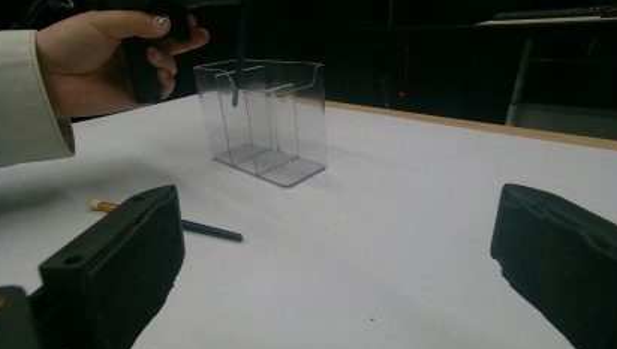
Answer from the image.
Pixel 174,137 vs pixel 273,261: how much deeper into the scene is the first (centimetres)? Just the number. 24.8
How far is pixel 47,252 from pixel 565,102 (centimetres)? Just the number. 191.6
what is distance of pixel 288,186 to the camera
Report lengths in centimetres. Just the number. 30.0
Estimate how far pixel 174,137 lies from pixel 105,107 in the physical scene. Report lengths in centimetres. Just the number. 14.9
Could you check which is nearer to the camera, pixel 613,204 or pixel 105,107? pixel 613,204
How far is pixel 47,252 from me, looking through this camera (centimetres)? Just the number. 23.2
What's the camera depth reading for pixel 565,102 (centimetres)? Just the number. 150.4
